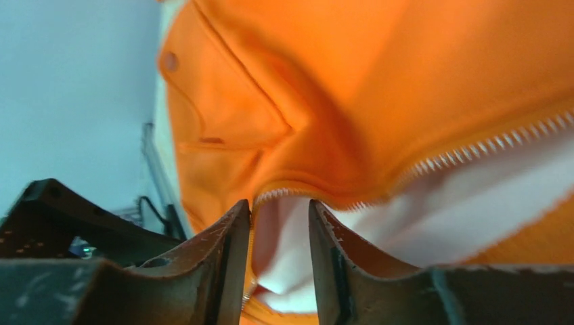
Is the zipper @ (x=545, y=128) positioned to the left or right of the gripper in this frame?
right
